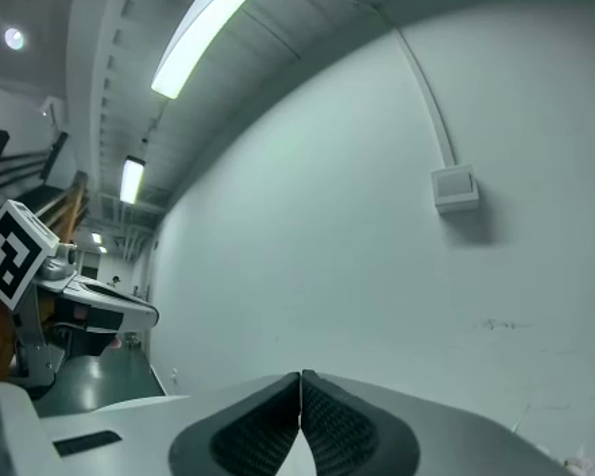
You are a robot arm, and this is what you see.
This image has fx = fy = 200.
Prompt: I need the actual distance from the white wall at <332, 259> to the spot at pixel <363, 151>, not the on-screen one.
Response: 32.5 centimeters.

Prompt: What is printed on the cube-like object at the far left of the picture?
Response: A black-and-white square marker pattern

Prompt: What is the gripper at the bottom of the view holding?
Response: Nothing

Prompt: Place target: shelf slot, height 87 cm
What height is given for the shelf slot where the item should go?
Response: 87 cm

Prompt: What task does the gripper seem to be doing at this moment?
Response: No clear task is under way; the empty gripper is just facing a wall.

